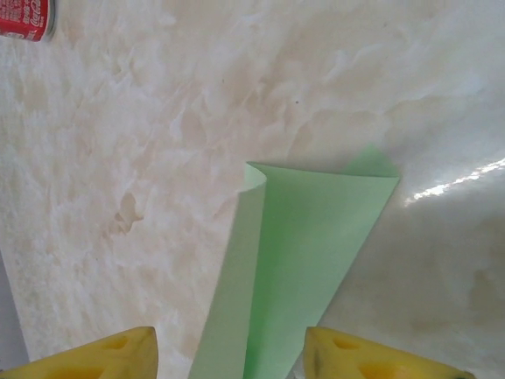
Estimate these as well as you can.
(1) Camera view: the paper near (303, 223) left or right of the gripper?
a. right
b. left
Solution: a
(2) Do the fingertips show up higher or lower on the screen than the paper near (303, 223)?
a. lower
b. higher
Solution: a
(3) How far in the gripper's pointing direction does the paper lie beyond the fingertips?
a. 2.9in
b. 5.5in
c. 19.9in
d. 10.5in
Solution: a
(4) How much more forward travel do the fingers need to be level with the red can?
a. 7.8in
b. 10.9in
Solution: b
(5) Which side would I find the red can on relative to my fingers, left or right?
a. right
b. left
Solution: b
